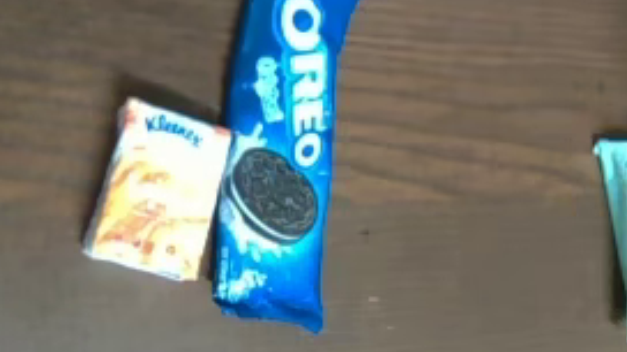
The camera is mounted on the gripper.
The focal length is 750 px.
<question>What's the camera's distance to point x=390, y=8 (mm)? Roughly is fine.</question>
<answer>441 mm</answer>
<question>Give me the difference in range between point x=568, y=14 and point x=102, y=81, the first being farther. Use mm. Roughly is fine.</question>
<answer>132 mm</answer>
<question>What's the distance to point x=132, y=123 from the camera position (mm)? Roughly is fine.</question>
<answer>335 mm</answer>
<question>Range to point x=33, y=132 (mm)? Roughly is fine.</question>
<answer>345 mm</answer>
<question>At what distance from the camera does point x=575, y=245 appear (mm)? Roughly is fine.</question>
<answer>466 mm</answer>
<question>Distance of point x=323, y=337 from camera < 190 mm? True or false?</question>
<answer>False</answer>
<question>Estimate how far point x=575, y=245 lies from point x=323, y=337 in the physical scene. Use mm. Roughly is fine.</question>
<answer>176 mm</answer>
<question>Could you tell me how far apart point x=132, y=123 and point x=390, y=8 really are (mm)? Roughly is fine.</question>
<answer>177 mm</answer>
